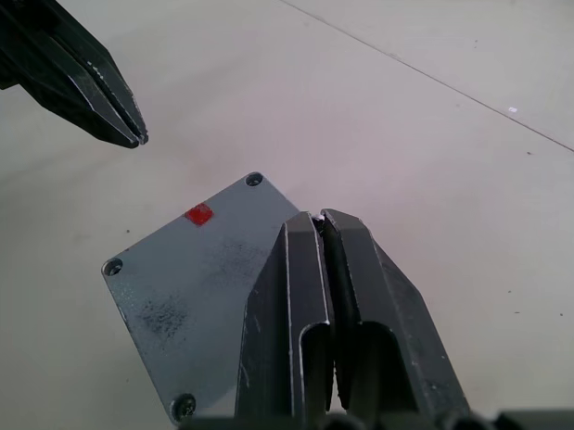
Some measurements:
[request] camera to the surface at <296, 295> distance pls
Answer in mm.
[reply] 63
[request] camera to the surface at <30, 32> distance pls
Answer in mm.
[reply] 125
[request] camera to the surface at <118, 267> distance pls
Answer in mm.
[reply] 138
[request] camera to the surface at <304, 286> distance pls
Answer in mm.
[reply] 64
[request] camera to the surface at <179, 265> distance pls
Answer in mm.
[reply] 133
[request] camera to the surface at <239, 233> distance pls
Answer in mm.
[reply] 139
